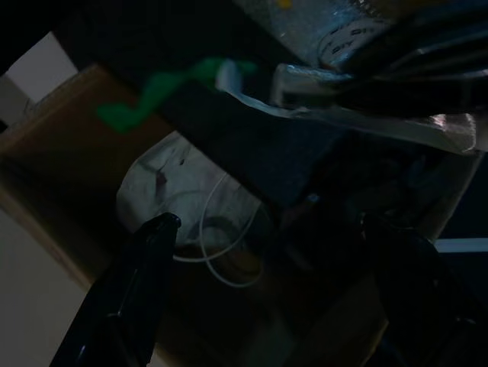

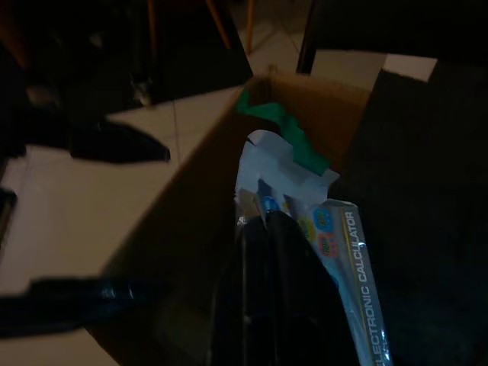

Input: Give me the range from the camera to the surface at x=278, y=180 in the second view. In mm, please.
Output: ~149 mm
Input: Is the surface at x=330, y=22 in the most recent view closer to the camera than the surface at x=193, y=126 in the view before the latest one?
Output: nope
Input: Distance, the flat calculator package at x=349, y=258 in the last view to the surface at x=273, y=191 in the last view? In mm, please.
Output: ~47 mm
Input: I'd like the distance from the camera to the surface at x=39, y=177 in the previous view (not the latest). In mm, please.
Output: ~316 mm
